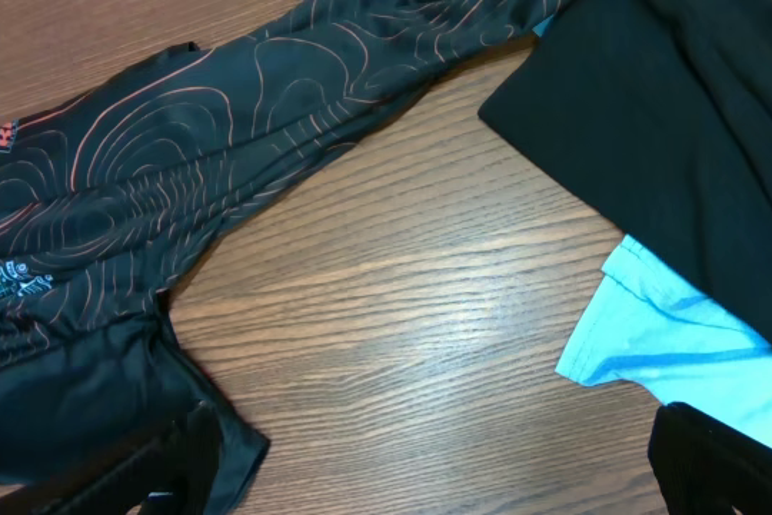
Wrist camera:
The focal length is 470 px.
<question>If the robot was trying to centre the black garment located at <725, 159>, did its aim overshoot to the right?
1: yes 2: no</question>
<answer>2</answer>
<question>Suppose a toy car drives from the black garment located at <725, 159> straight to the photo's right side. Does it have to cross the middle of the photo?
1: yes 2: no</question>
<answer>2</answer>
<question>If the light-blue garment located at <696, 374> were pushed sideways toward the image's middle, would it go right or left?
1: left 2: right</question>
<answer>1</answer>
